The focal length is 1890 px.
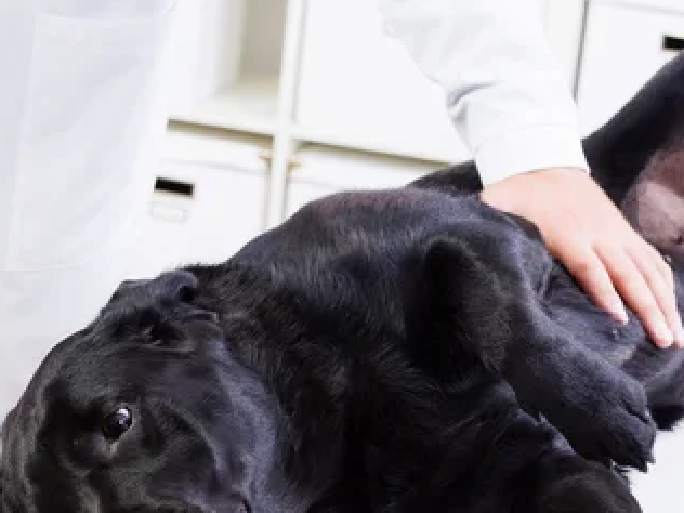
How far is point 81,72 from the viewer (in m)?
1.62

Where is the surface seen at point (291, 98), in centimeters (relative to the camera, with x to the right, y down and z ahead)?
(-9, -29, 350)

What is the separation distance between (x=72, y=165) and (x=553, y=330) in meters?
0.53

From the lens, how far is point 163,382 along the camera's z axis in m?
1.22

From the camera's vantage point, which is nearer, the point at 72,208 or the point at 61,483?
the point at 61,483

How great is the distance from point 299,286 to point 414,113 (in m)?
2.10

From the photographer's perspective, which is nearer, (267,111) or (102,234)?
(102,234)

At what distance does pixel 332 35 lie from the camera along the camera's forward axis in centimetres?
345

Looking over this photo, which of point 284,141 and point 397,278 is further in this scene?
point 284,141

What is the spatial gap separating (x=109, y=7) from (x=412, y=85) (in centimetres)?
182

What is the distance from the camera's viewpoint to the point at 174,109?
353 cm

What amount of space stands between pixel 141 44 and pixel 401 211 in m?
0.35

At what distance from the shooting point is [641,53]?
319 cm

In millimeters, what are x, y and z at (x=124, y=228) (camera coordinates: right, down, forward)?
(-198, -26, 1718)

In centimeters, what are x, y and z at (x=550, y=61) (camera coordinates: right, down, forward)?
(17, -16, 152)

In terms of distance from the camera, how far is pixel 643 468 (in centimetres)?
127

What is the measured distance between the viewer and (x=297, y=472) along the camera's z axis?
1276 mm

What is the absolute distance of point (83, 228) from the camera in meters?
1.67

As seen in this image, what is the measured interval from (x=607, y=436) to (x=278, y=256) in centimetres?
29

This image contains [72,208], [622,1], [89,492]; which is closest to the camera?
[89,492]

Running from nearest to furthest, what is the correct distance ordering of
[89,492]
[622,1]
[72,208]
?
[89,492]
[72,208]
[622,1]

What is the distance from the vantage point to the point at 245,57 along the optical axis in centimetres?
395

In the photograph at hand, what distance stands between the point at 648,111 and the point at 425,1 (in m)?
0.45
